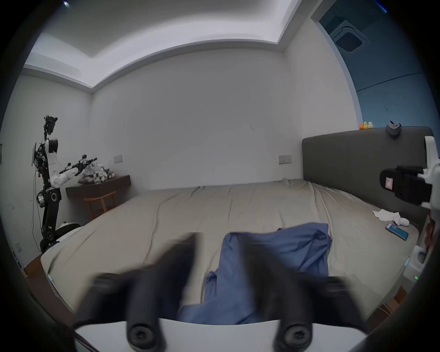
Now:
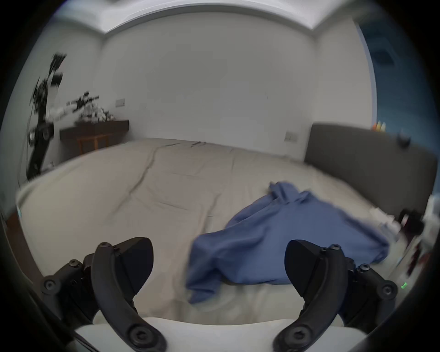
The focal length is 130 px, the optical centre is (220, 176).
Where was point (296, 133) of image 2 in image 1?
[289, 154]
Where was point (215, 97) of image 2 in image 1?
[204, 141]
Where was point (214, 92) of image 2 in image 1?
[201, 136]
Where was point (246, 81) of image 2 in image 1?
[229, 118]
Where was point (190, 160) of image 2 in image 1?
[189, 217]
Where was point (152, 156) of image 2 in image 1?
[156, 217]
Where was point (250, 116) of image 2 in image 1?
[240, 151]
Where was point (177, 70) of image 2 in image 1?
[163, 121]
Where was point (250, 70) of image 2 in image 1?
[230, 105]
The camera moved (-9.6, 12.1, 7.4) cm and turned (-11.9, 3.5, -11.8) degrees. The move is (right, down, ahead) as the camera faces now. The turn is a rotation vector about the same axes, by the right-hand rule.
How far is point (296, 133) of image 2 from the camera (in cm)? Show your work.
Same point in image 1: (289, 154)
Lens distortion: too large to triangulate
Depth ≈ 133.2 cm
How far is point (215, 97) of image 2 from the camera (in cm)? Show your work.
Same point in image 1: (204, 141)
Lens distortion: too large to triangulate
Depth ≈ 121.0 cm
